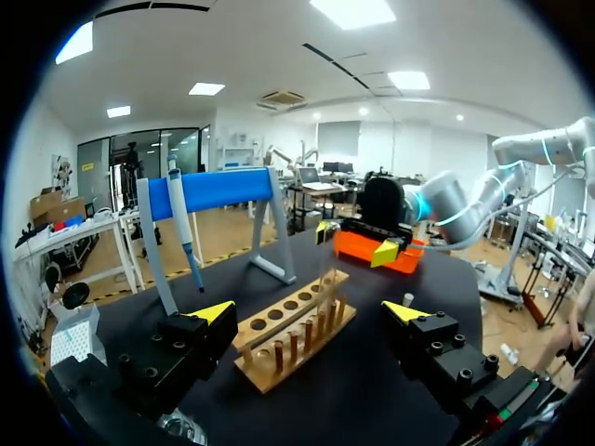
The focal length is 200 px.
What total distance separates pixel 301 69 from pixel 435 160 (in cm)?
374.3

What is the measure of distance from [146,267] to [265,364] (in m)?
2.385

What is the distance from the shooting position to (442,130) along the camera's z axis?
355.7 cm

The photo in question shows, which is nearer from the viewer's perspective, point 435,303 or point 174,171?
point 174,171

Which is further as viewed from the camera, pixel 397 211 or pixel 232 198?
pixel 232 198

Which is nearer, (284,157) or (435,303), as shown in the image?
(435,303)

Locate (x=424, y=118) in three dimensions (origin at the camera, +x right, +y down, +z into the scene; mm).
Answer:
(2808, -2744, 3542)

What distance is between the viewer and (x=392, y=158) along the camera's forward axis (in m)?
4.762

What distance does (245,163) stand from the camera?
15.422 feet

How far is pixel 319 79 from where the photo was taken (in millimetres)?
2644

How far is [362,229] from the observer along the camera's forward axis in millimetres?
326

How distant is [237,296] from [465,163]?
5.358 metres

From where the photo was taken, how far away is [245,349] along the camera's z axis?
221 millimetres

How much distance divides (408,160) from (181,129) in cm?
632.1

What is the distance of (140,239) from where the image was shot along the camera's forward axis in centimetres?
242.6

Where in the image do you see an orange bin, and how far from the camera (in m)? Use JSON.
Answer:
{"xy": [353, 249], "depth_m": 0.615}

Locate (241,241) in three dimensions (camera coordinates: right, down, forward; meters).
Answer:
(-0.916, 0.119, 2.638)

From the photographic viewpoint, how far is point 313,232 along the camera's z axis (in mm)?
813
